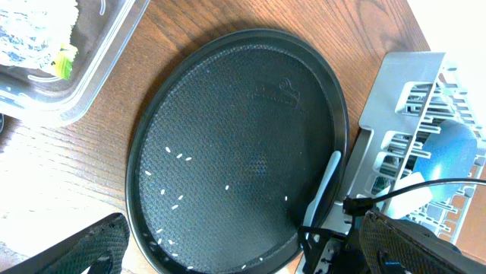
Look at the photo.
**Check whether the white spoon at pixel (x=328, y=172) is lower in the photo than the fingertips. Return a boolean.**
False.

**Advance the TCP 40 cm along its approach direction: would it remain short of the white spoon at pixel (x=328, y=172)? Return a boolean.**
False

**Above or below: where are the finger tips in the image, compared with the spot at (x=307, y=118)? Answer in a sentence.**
In the image, the finger tips are below the spot at (x=307, y=118).

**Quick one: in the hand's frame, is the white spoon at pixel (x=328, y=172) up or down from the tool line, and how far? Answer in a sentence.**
The TCP, moving up or down in the tool frame to center on the white spoon at pixel (x=328, y=172), needs to go 17.2 cm down.

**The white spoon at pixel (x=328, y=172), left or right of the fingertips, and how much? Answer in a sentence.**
The side-to-side move that centers the gripper on the white spoon at pixel (x=328, y=172) is 14.7 cm right.

